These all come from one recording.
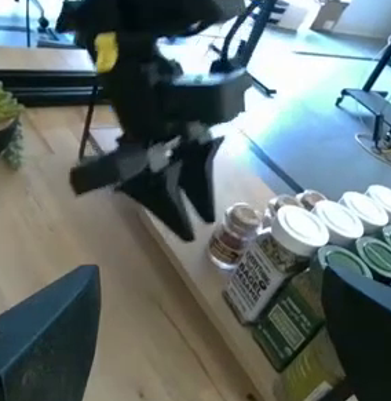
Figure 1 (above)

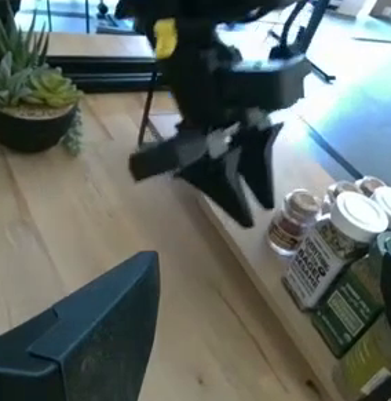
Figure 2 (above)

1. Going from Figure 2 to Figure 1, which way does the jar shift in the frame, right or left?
Left.
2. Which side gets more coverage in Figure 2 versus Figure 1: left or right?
Left.
